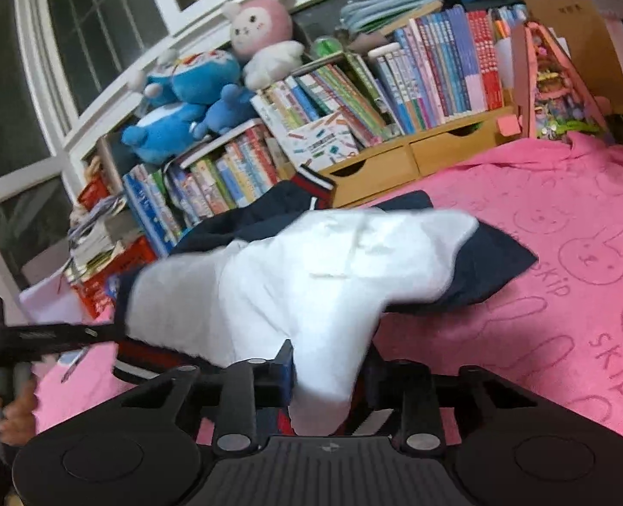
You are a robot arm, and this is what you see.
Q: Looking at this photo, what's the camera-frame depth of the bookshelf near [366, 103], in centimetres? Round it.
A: 59 centimetres
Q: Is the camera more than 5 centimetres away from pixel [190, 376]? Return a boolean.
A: True
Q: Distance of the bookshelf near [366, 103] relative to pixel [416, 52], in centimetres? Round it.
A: 15 centimetres
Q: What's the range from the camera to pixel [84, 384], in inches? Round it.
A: 17 inches
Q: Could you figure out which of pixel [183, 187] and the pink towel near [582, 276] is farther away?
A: Pixel [183, 187]
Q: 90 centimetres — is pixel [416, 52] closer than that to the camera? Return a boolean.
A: True
